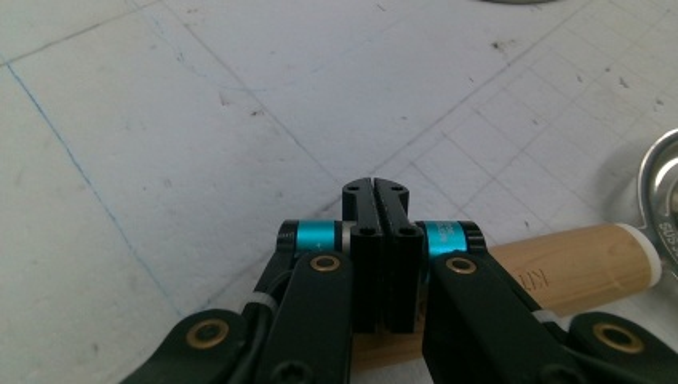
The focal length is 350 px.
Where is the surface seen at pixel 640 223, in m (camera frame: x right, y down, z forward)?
(0.111, 0.011, 0.127)

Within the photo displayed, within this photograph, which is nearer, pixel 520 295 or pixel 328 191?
pixel 520 295

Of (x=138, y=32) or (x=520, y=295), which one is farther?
(x=138, y=32)

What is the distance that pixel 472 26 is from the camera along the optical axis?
169 millimetres

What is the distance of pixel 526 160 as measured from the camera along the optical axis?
135 mm

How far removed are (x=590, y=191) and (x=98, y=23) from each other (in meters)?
0.214

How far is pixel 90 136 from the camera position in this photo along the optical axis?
12.4cm

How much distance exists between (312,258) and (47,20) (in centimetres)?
16.7

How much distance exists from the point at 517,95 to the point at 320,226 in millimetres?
118

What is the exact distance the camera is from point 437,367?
7.0 centimetres

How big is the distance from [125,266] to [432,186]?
104 millimetres

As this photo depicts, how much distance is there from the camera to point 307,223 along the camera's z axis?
84 millimetres

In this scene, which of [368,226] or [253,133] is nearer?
[368,226]

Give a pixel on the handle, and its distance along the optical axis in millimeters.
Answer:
[578,261], 94 millimeters

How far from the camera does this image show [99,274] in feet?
0.337

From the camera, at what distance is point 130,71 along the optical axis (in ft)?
0.455

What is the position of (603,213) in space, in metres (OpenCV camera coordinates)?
(0.098, 0.008, 0.128)

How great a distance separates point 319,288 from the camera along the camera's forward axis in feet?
0.202
